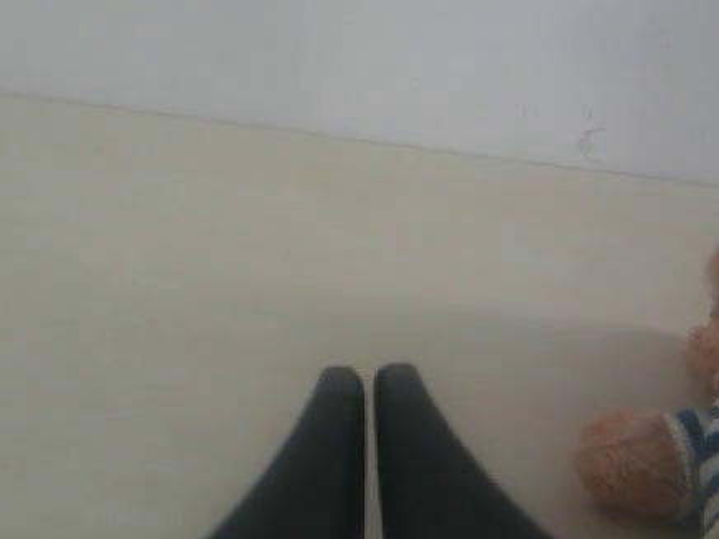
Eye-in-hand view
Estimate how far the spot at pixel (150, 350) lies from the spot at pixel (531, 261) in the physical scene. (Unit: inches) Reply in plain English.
The segment joining the spot at pixel (531, 261) and the spot at pixel (150, 350) has a length of 10.0 in.
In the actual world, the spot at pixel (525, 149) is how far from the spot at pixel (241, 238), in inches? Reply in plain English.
Straight-line distance, the spot at pixel (525, 149) to the spot at pixel (241, 238): 10.1 in.
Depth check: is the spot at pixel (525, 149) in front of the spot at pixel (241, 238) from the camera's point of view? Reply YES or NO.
NO.
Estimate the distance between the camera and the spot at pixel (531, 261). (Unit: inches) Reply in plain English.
The spot at pixel (531, 261) sits 21.3 in from the camera.
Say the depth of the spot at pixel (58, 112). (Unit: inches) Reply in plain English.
Judging by eye, the spot at pixel (58, 112) is 26.7 in from the camera.
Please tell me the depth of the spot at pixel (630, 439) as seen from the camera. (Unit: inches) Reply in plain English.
The spot at pixel (630, 439) has a depth from the camera of 14.3 in.
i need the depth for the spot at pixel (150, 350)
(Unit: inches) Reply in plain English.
From the viewpoint of this photo, the spot at pixel (150, 350) is 17.2 in away.
